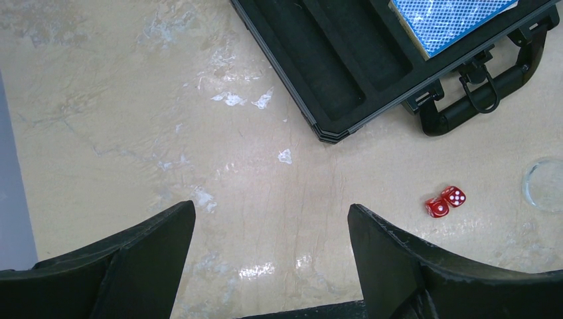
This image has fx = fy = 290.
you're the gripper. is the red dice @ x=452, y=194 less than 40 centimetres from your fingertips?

yes

